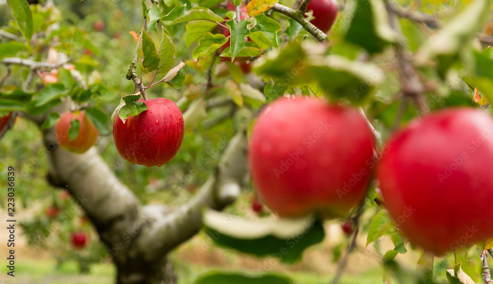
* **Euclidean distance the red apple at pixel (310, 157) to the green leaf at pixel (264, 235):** 5.5 centimeters
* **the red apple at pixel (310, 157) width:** 7.6 centimeters
